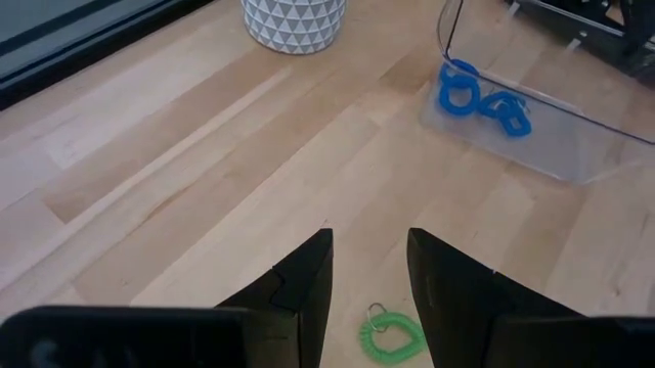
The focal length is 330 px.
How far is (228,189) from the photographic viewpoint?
0.325 meters

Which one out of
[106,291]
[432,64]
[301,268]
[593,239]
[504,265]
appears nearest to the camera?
[301,268]

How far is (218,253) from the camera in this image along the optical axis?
29.5cm

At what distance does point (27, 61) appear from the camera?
0.343 m

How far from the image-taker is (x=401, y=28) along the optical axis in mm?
480

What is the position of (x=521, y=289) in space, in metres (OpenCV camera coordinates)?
(0.038, 0.021, 0.066)

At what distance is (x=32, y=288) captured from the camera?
26.0 centimetres

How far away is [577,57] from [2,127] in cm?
74.6

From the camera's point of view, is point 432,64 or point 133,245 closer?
point 133,245

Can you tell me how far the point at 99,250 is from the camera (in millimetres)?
280

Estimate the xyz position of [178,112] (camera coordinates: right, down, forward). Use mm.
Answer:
(-164, -80, 355)

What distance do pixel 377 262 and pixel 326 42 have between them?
283 millimetres

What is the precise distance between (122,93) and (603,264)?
55.0 cm

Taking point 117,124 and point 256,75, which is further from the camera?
point 256,75

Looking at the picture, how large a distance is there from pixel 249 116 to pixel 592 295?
40.6 cm

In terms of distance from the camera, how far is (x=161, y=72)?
0.376 m

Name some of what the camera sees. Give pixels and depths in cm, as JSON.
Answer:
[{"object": "loose green keychain", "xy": [390, 335], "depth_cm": 28.5}]

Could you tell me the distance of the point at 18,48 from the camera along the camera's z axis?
35.1cm
